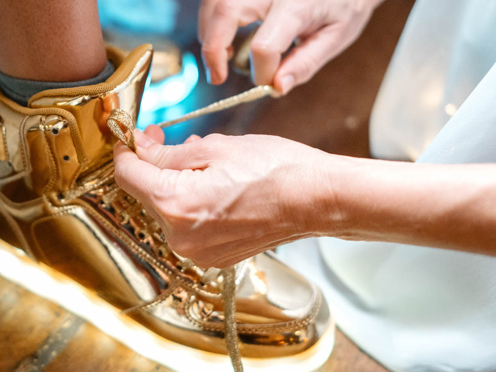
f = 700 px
Taking depth into account, the gold high-top sneaker at pixel [123, 243] and the dark gray sock at pixel [37, 86] are 0.123 m apart.
